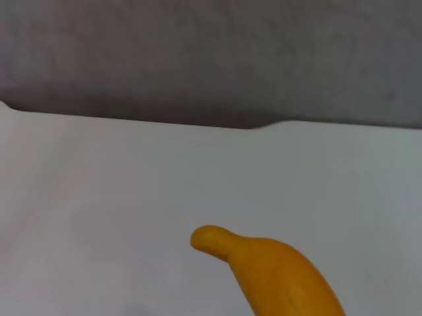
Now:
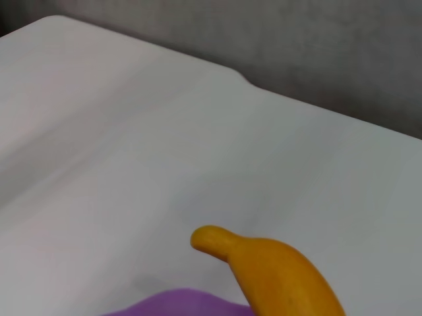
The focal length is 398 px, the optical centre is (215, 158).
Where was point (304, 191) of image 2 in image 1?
[62, 204]
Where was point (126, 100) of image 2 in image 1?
out of view
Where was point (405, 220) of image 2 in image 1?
[156, 202]
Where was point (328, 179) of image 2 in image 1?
[86, 185]
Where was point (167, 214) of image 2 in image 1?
out of view
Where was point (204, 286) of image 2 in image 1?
out of view
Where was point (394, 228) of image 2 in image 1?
[146, 212]
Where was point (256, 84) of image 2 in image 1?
[25, 107]
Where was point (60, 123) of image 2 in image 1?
out of view
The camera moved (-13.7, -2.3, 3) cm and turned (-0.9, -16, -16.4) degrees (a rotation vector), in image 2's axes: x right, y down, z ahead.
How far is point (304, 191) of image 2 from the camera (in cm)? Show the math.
In image 1: (62, 204)
Lens distortion: small
With the camera's turn undone = (62, 204) rotated by (0.9, 16, 16.4) degrees = (173, 168)
Disparity in x = 173 − 304 = -131 px
Pixels from centre = 173 − 215 = -42 px
Depth = (focal length × move right − pixels from centre × move ahead) / disparity = (398 × (-13.7) − (-42) × 3) / (-131) = (-5452.6 − (-126)) / (-131) = -5326.6 / (-131) = 40.7 cm
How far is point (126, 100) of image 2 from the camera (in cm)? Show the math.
In image 1: out of view, so can't triangulate
Estimated depth ≈ 53.4 cm
